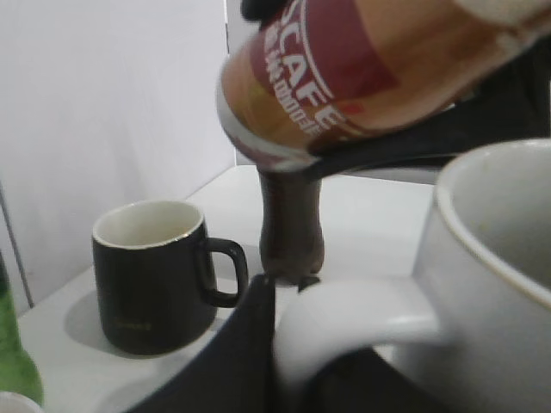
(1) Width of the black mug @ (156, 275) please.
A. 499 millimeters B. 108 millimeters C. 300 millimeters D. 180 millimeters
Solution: B.
